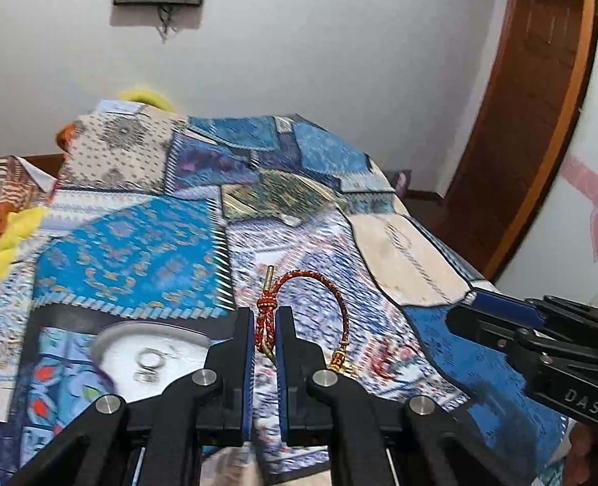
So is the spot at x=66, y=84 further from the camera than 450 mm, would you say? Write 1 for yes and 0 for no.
1
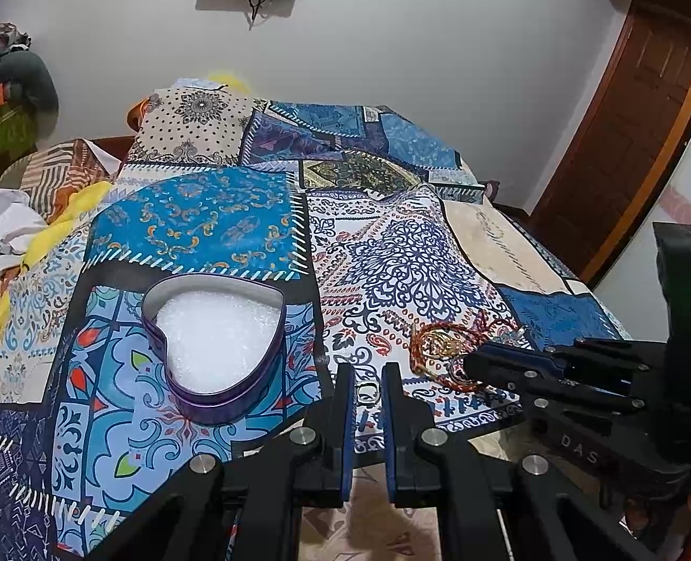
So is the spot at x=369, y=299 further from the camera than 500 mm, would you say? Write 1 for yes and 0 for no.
0
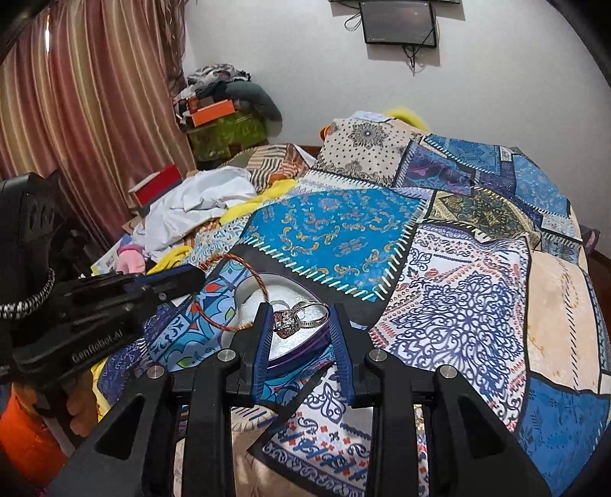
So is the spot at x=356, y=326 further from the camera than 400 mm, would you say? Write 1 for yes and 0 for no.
0
